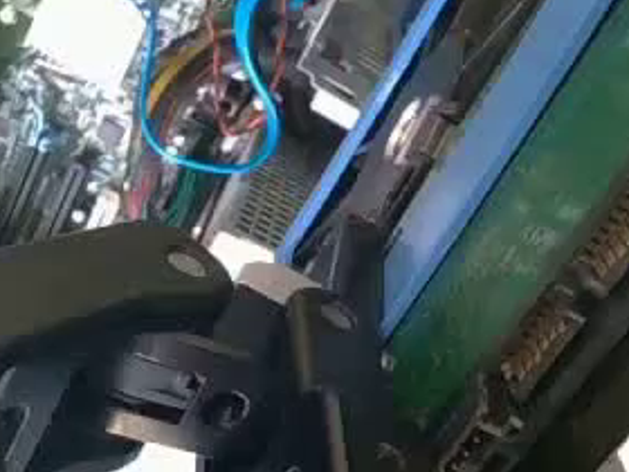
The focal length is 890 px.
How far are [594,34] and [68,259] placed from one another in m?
0.07

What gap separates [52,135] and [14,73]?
3.3cm

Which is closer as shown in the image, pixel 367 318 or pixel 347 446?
pixel 347 446

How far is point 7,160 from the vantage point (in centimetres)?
46.0

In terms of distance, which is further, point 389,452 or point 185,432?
point 185,432

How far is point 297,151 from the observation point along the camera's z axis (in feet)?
1.33

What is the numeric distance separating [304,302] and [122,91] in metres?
0.35

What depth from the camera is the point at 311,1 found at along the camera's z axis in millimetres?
365

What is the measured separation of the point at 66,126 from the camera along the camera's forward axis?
17.74 inches

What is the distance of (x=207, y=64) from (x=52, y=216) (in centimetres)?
13.6

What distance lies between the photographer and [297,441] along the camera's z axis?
0.09m

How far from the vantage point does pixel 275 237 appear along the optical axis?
32.3cm

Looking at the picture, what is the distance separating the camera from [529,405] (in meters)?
0.11

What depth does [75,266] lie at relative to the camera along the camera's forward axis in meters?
0.10

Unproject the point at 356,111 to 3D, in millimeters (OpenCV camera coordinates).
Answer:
(14, -40, 292)

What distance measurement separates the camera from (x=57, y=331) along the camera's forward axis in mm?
91

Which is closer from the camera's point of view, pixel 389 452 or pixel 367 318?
pixel 389 452

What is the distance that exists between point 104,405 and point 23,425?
0.045 feet

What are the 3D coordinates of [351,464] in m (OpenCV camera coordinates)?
(0.004, 0.022, 0.085)

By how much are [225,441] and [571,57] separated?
6.8cm

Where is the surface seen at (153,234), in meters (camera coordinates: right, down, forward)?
(-0.020, 0.000, 0.115)
